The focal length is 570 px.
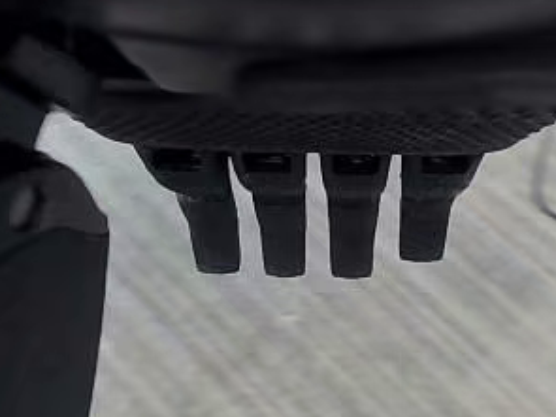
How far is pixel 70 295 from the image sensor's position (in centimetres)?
8.0

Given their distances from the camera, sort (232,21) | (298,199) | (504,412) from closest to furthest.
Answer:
1. (232,21)
2. (298,199)
3. (504,412)

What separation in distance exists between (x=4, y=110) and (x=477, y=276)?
66.6cm

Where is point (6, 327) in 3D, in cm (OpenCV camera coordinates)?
(-3.1, 1.4, 6.9)

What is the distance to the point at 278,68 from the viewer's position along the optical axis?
0.202ft

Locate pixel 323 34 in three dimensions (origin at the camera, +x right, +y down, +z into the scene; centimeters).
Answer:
(0.5, -1.7, 5.7)

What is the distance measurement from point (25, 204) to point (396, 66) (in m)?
0.04

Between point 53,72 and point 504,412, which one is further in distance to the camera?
point 504,412

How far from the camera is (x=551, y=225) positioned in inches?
26.58

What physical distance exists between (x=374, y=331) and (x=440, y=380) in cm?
9.2

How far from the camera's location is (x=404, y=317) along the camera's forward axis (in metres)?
0.66

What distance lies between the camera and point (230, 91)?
6.6cm

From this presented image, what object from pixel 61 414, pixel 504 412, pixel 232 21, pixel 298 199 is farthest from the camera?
pixel 504 412

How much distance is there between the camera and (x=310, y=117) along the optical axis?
0.07m

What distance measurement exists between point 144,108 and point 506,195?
701mm

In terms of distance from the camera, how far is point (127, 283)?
0.71m

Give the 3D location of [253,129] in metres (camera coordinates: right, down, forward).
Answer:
(-0.003, -0.010, 0.075)

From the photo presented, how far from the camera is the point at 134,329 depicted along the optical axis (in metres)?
0.69

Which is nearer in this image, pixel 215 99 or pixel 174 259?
pixel 215 99

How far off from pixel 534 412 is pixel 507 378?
43 millimetres

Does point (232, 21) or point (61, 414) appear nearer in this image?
point (232, 21)

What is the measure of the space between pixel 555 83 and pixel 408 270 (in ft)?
2.10

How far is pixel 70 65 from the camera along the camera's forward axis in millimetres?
64
